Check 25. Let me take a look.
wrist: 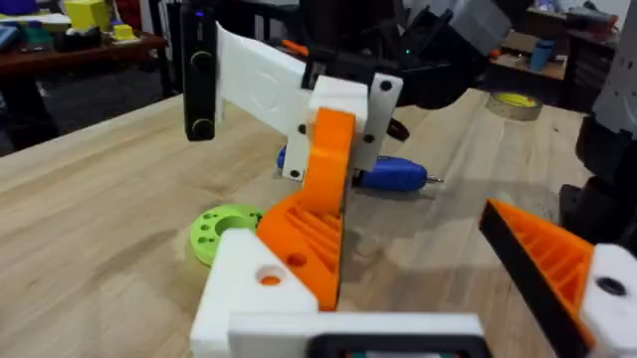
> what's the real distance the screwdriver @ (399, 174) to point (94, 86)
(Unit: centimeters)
302.6 centimeters
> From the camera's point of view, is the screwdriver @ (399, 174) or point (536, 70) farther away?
point (536, 70)
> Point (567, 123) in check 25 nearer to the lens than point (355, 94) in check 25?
no
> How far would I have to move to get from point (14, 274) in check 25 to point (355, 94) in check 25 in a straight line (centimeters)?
36.4 centimeters
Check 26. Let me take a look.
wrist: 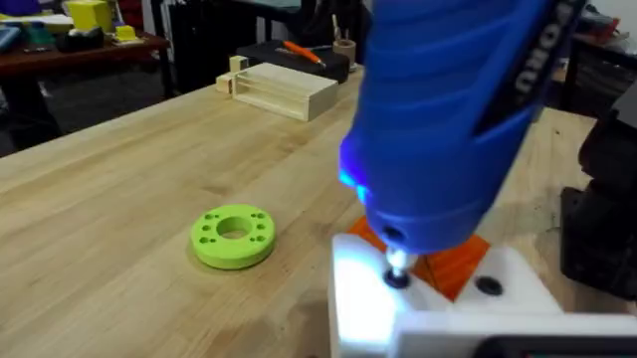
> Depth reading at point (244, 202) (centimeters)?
46.0 centimeters
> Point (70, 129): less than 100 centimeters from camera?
no
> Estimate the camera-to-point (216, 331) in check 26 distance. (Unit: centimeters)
30.9 centimeters
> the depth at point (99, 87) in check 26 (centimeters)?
278.5 centimeters
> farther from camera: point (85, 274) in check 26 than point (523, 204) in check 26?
no
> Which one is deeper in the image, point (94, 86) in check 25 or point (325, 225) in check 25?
point (94, 86) in check 25
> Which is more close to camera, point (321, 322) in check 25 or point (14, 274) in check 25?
point (321, 322) in check 25
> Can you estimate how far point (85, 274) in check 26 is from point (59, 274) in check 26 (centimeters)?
2.4 centimeters
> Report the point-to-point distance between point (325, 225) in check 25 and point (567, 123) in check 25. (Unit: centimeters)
80.1 centimeters
